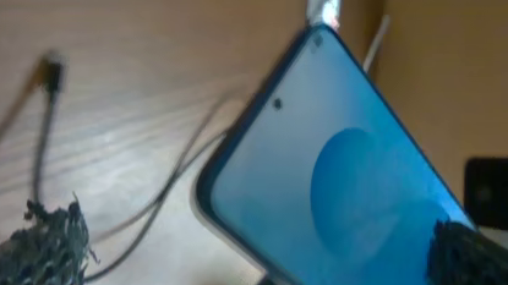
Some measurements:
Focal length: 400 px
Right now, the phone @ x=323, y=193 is 4.2 centimetres from the gripper tips.
